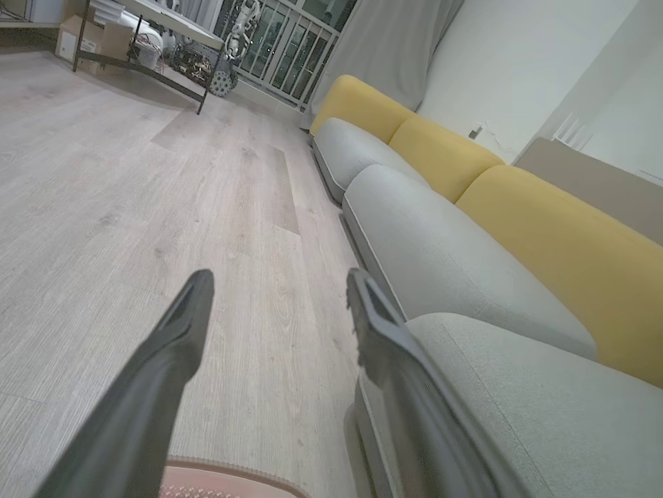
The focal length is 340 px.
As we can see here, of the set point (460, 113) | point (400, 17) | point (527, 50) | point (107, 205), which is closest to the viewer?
point (107, 205)

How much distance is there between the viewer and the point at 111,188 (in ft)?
3.215

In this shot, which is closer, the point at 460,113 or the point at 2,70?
the point at 2,70

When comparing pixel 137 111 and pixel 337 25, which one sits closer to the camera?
pixel 137 111

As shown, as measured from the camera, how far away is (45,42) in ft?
5.560

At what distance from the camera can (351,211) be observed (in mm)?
1696

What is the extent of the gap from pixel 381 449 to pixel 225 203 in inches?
40.09

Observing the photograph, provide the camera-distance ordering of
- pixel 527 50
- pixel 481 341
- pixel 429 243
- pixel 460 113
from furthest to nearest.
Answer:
pixel 460 113
pixel 527 50
pixel 429 243
pixel 481 341

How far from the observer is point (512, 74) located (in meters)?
2.492

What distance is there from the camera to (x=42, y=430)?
0.438 m

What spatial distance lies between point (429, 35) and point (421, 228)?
3060 millimetres

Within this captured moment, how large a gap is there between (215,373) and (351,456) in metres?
0.329

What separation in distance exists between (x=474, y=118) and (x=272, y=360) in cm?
254.6

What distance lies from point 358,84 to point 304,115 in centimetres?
90.3

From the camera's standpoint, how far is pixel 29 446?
0.415 meters

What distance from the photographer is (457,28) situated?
340.2 cm

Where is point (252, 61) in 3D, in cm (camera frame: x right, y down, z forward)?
(-85.7, -204.2, 350.8)

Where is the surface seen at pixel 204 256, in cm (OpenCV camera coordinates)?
(-37.6, 2.3, 96.4)

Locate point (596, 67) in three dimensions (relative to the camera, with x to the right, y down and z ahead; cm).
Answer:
(149.8, -102.8, 198.5)

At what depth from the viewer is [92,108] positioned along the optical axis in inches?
53.15

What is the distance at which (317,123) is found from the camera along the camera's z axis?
2983mm

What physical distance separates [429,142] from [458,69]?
3.880 feet

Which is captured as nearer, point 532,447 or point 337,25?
point 532,447
